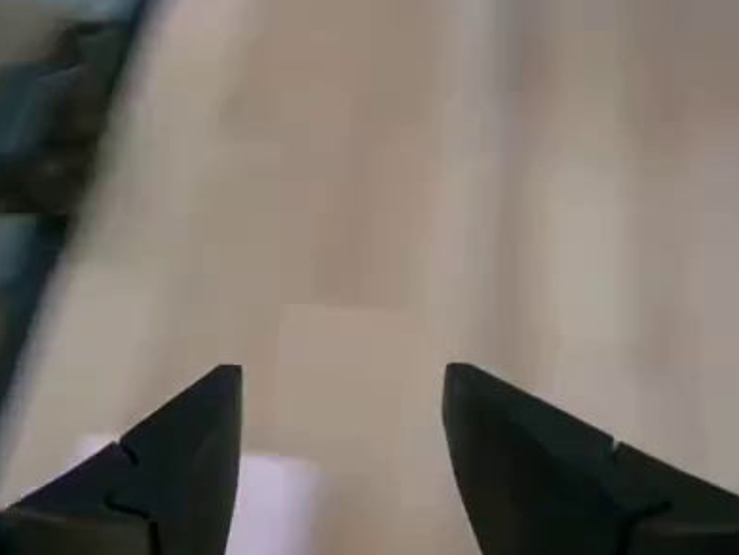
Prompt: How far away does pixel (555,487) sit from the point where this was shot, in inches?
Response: Looks like 2.9 in.

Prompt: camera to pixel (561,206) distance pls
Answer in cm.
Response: 25.4 cm, roughly.

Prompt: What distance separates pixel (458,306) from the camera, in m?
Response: Depth: 0.237 m.

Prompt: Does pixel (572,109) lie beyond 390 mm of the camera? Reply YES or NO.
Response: NO

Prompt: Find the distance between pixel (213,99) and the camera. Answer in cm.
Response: 27.2 cm or so.

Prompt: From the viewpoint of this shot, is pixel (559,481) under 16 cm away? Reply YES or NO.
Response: YES

